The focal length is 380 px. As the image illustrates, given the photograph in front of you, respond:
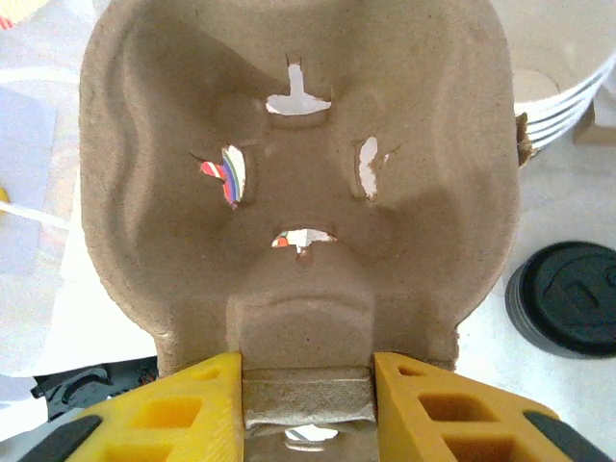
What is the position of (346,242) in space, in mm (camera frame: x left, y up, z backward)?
(-14, -3, -124)

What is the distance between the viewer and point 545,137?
253 millimetres

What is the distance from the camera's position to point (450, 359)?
0.090 metres

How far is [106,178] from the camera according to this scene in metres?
0.089

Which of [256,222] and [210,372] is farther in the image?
[256,222]

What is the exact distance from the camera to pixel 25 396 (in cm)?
39.3

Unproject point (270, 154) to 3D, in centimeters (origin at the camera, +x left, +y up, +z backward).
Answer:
(1.1, 2.6, -12.8)

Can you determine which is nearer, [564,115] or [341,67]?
[341,67]

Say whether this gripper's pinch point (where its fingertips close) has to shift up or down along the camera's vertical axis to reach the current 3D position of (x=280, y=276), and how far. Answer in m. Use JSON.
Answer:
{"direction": "up", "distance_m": 0.024}

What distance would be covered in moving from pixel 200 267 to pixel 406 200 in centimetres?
6.1

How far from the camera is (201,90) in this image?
112 mm

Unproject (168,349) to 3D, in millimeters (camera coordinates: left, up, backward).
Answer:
(32, -28, -90)

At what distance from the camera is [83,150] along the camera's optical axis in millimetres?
89

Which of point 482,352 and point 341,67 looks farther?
point 482,352

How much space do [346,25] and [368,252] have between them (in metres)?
0.066

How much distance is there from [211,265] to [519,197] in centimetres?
8.0

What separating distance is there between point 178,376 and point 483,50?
0.101m

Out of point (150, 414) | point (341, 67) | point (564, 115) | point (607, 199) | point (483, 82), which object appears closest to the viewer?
point (150, 414)

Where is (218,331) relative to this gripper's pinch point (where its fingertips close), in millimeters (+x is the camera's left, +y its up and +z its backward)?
(22, 11, 0)

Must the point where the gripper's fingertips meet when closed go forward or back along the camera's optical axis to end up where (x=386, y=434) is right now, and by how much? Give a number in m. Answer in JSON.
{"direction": "back", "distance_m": 0.018}

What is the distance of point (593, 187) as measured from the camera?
332mm

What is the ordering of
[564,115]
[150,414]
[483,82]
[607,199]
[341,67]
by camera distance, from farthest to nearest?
[607,199] > [564,115] > [341,67] > [483,82] > [150,414]

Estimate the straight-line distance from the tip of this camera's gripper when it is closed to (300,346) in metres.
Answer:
0.010

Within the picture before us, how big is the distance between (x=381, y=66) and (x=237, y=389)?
9.5cm

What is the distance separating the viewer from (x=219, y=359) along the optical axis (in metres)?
0.085

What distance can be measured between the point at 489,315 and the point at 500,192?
31.5 centimetres

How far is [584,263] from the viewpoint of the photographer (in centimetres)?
28.1
